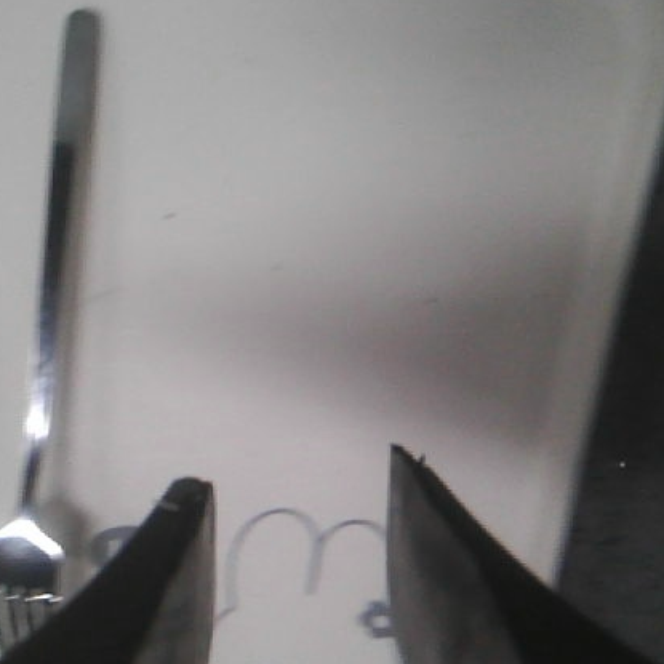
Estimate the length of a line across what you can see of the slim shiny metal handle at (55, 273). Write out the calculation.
Physical size ≈ 13.8 cm
Opposite edges: (30, 507), (85, 10)
Size in the image = √((85 − 30)² + (507 − 10)²) = 500 px
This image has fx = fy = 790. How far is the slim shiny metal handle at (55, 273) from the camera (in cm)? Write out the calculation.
Depth = focal length × physical size / size in the image = 790 × 13.8 / 500 = 21.8 cm
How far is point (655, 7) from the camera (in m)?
0.191
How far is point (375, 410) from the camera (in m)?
0.217
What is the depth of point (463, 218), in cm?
20.9
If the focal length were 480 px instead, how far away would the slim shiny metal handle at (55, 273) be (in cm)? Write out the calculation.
Depth = focal length × physical size / size in the image = 480 × 13.8 / 500 = 13.2 cm
